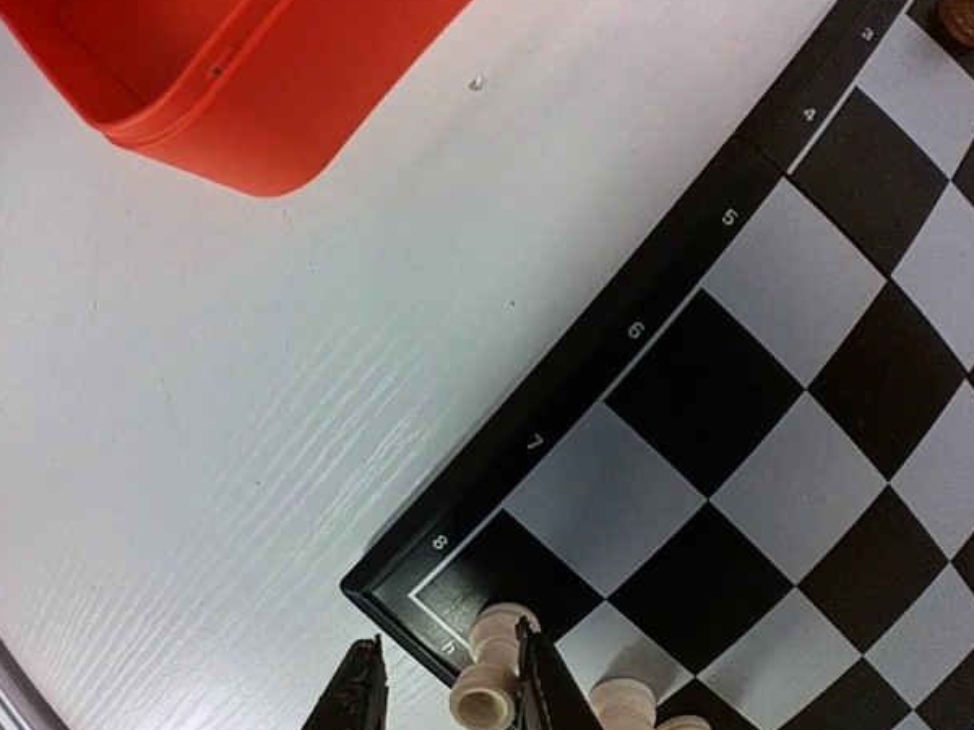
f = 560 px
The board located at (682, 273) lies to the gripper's right.
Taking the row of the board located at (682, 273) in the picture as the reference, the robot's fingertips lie below it.
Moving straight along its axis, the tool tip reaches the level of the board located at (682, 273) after 44 mm.
